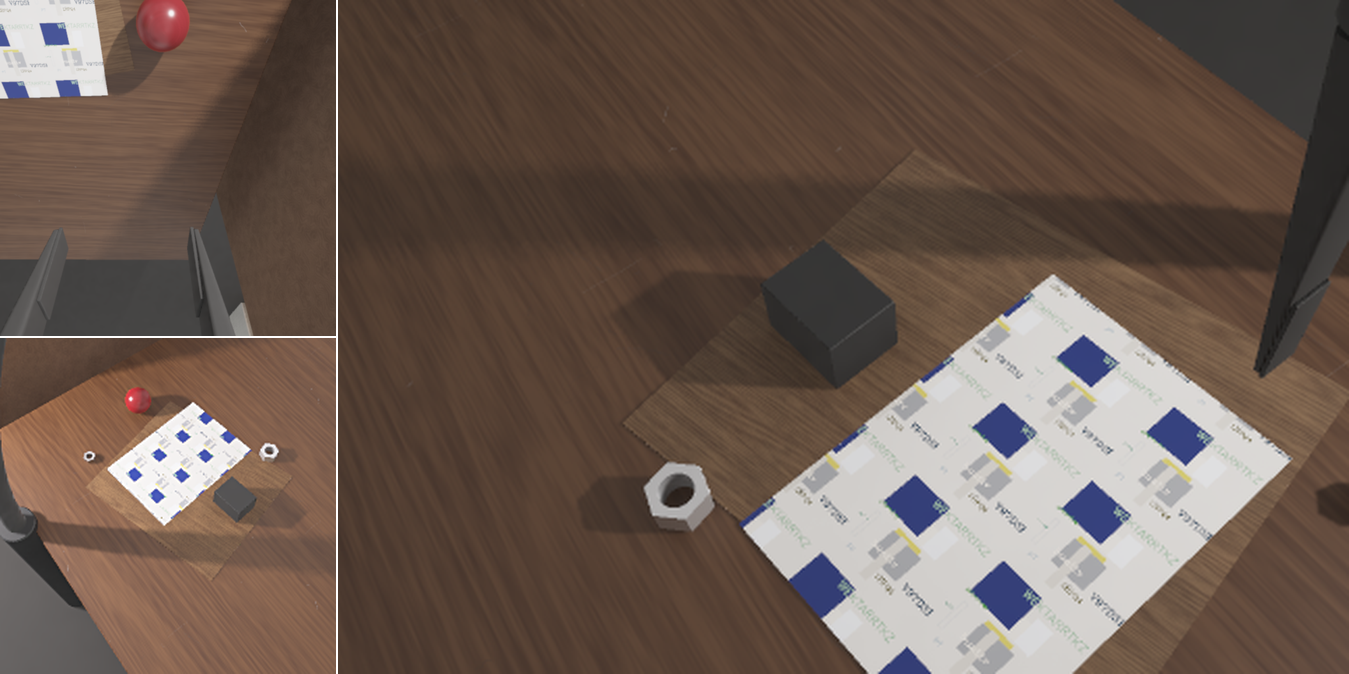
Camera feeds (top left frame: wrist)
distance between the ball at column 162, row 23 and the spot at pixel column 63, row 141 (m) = 0.289
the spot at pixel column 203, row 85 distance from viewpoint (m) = 0.454
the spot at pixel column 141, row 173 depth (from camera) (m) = 0.587
